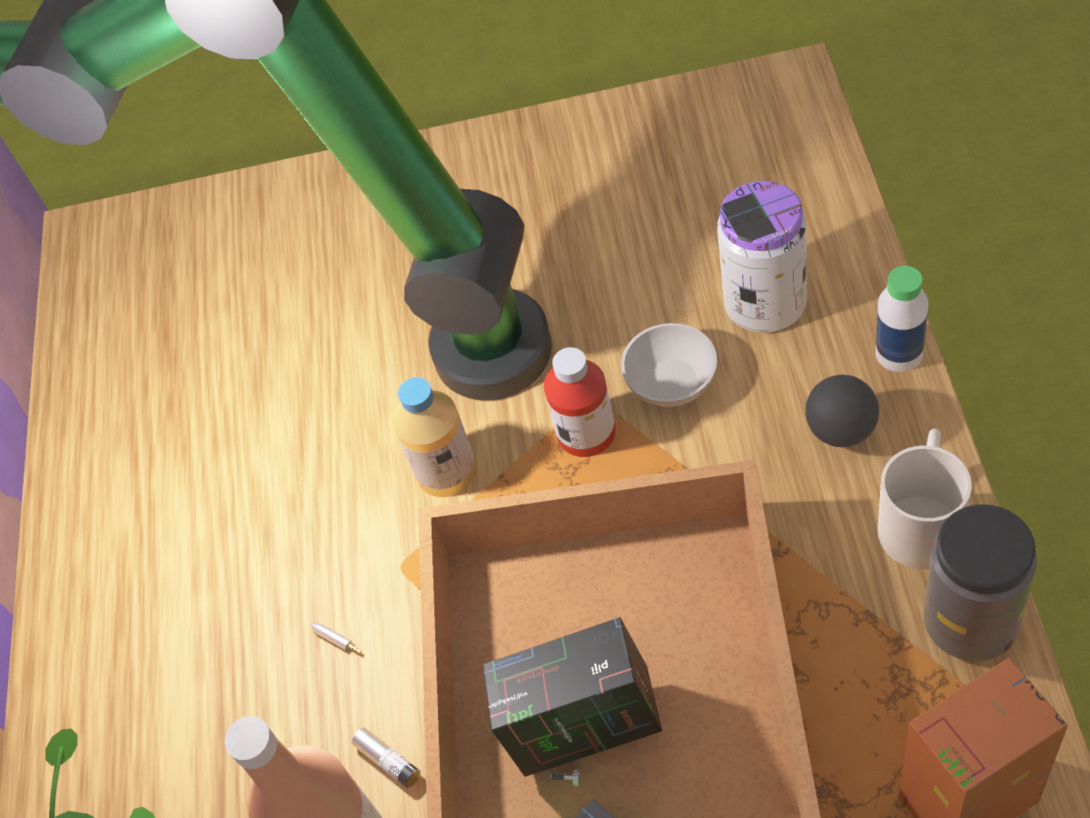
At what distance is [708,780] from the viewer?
1.20 m

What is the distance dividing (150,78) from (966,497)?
2.07 m

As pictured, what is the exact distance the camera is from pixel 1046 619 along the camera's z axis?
1930 millimetres

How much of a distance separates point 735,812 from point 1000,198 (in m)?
1.45

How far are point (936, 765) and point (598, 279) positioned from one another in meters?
0.65

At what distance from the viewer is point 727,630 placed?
4.159ft

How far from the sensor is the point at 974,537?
1134 mm

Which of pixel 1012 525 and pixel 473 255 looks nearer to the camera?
pixel 1012 525

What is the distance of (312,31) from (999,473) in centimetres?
130.2

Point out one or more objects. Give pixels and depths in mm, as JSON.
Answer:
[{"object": "jar", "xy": [763, 256], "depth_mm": 1340}, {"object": "bottle", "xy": [433, 439], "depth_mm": 1314}]

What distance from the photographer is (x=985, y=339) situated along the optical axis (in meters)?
2.19

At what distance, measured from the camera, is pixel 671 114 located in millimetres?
1624

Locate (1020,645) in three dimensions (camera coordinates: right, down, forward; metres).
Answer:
(0.398, 0.198, 1.223)

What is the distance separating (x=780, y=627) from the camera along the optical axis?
1184 mm

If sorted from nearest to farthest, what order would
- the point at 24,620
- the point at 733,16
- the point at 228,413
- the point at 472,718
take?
1. the point at 472,718
2. the point at 24,620
3. the point at 228,413
4. the point at 733,16

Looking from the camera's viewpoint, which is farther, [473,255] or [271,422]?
[271,422]

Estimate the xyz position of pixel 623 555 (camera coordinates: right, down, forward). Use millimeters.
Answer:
(71, 133, 1323)

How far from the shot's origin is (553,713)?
115.4 centimetres
